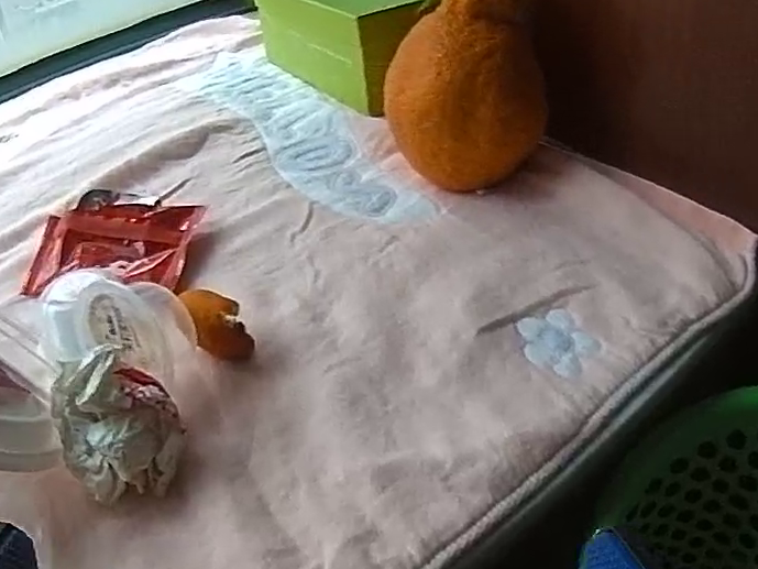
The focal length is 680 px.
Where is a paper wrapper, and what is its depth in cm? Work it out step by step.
Location: (123, 435)
Opposite edges: (100, 348), (135, 490)
Apparent span = √((135 - 100)² + (490 - 348)²) = 146 px
True span ≈ 6.1 cm
Depth = focal length · true span / apparent span = 680 · 6.1 / 146 = 28.4 cm
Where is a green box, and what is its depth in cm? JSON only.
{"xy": [337, 18], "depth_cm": 48.9}
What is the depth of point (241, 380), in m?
0.33
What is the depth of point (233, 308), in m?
0.33
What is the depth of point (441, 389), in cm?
30.8
